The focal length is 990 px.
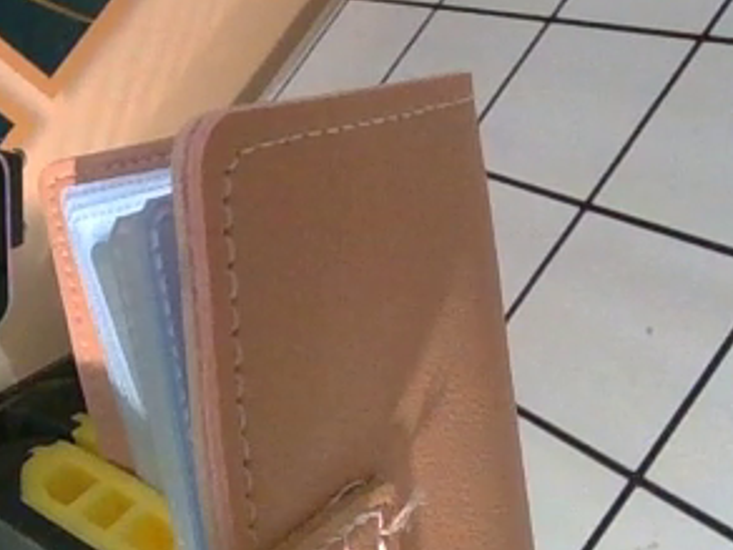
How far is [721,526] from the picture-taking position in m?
0.371

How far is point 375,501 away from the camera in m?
0.106

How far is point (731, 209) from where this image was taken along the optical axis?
43.8cm

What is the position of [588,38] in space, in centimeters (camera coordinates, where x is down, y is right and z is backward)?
(-12.6, 11.7, -54.7)

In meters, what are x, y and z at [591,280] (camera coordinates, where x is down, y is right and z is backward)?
(0.002, 0.099, -0.461)

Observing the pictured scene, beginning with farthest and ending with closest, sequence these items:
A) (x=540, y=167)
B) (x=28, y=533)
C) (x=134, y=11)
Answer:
(x=134, y=11), (x=540, y=167), (x=28, y=533)

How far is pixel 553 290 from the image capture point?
470mm

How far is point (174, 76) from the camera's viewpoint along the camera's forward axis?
763 millimetres

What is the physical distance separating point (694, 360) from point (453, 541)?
309 mm

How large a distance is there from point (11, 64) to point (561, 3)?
38.1cm

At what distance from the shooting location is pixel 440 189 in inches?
4.65

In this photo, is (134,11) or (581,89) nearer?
(581,89)

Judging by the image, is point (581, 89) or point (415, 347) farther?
point (581, 89)

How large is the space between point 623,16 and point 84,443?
431 millimetres

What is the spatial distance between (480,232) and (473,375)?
0.71 inches

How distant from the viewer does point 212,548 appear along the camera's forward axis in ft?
0.279

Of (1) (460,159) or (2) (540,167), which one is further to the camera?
(2) (540,167)

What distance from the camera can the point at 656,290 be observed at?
17.24 inches

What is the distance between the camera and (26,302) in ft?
0.697

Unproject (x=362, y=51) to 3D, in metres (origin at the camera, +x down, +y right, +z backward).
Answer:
(-0.151, -0.004, -0.675)

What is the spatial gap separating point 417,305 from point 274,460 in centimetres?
3.1

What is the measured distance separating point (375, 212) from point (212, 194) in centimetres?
2.8

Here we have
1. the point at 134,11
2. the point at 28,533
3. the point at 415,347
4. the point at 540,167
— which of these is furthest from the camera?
the point at 134,11
